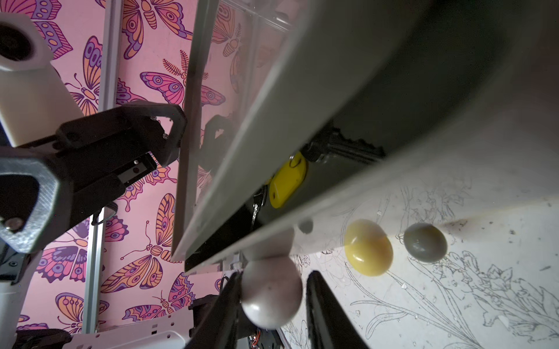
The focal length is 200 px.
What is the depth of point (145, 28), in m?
0.542
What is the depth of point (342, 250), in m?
0.277
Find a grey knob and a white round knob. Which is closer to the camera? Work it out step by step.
Grey knob: at (424, 242), depth: about 15.6 cm
White round knob: at (272, 290), depth: about 7.7 cm
Compare the depths: 7.7 < 15.6
Closer to the camera: white round knob
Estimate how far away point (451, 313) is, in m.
0.170
